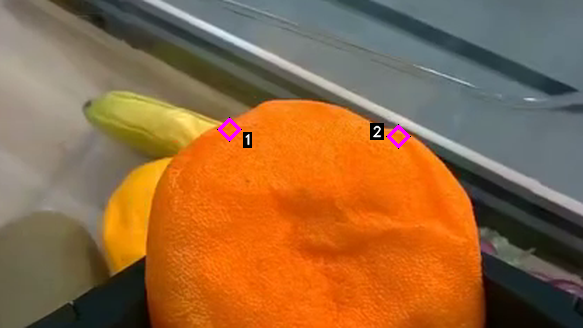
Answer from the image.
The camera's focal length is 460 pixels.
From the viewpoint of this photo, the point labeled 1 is 9.2 cm away.
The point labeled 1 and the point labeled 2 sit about 3.5 cm from each other.
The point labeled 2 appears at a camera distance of 9.5 cm.
